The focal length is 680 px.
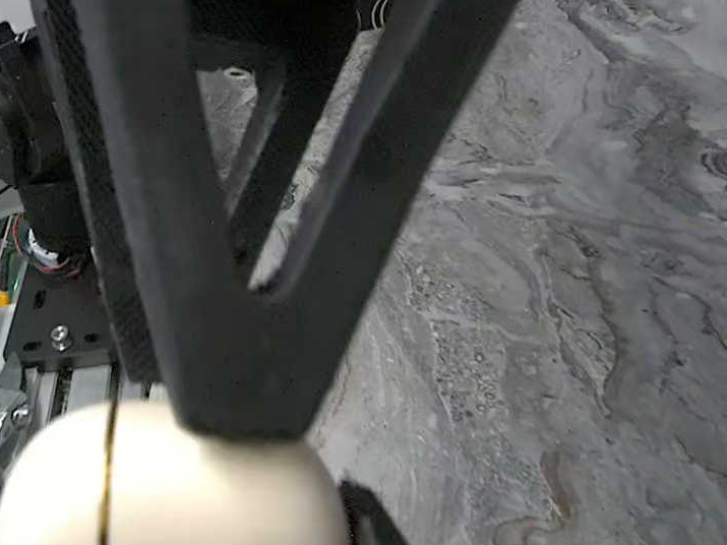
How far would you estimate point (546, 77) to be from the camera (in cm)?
54.5

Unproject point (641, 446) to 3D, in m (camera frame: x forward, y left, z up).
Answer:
(0.328, -0.102, -0.060)

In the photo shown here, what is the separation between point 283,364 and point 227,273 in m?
0.01

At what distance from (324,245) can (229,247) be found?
0.01 m

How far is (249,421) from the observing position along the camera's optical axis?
0.255ft

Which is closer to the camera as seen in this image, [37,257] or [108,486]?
[108,486]

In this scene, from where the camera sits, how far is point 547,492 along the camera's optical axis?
0.31m

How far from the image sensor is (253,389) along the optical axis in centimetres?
7.7

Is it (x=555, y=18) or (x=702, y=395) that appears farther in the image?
(x=555, y=18)

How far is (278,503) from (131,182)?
38mm

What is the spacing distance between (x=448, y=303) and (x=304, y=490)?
0.30 meters

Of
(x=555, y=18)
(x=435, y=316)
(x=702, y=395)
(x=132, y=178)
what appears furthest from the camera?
(x=555, y=18)

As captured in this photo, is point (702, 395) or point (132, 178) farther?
point (702, 395)

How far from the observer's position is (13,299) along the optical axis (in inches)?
15.07

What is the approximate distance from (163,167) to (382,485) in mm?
262

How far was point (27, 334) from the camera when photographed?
0.35 metres

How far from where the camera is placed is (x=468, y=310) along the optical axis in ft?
1.25

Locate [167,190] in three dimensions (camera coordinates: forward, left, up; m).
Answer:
(0.070, 0.021, 0.008)

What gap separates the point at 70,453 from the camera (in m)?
0.08

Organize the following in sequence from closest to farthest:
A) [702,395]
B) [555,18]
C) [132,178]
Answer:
1. [132,178]
2. [702,395]
3. [555,18]

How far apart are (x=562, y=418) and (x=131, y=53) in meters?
0.30

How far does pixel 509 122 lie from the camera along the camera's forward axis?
19.80 inches

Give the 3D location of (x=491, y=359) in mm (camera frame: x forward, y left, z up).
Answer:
(360, -54, -35)
